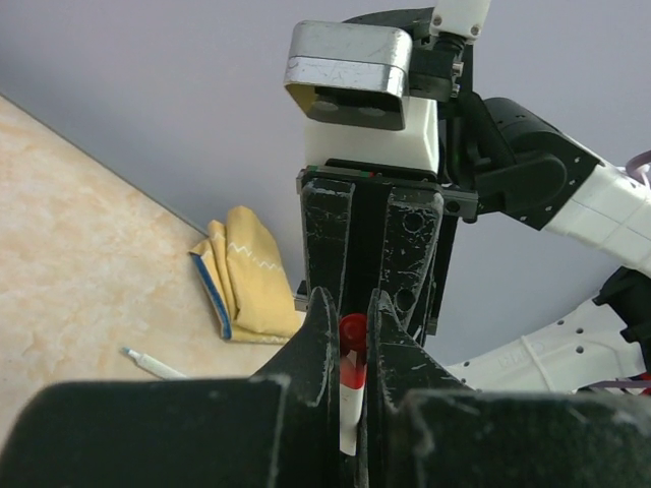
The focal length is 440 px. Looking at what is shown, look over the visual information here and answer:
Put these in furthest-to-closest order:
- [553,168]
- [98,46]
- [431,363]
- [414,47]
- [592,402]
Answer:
[98,46], [553,168], [414,47], [431,363], [592,402]

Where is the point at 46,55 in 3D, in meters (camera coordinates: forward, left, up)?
(0.673, 0.411, 0.279)

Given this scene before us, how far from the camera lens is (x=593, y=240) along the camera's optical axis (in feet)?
0.996

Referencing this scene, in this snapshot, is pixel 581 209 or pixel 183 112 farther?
pixel 183 112

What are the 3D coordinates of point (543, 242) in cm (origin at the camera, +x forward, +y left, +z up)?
(67.6, -34.8, 0.2)

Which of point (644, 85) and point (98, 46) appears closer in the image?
point (644, 85)

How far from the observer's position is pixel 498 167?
9.82 inches

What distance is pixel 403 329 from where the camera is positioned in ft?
0.338

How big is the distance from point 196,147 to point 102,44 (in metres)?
0.191

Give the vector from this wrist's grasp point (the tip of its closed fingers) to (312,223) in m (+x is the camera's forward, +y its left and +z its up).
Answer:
(0.036, 0.016, 0.028)

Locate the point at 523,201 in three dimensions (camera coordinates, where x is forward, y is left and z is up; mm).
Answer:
(254, -118, 25)

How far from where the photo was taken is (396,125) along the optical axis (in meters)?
0.173

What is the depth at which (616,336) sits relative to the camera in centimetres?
37.5

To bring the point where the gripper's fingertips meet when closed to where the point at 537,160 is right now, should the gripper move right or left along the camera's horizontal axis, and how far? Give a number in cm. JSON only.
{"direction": "right", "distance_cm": 11.1}

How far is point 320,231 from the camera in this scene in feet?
0.607

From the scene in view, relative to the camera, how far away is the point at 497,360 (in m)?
0.424

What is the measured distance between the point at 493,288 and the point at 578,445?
0.745 meters

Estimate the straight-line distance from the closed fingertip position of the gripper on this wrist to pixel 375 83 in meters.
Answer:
0.073

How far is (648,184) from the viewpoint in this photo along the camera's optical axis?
309mm

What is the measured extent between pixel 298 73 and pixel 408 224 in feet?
0.228

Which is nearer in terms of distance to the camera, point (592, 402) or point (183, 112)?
point (592, 402)

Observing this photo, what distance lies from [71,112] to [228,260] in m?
0.361

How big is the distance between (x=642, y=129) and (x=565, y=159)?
46.4cm

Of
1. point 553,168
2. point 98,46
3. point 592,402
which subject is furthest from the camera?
point 98,46

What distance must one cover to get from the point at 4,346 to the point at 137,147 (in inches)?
15.76

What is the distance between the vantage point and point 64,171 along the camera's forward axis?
0.593m

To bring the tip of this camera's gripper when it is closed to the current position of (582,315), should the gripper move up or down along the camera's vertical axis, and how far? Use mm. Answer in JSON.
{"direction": "down", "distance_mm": 50}
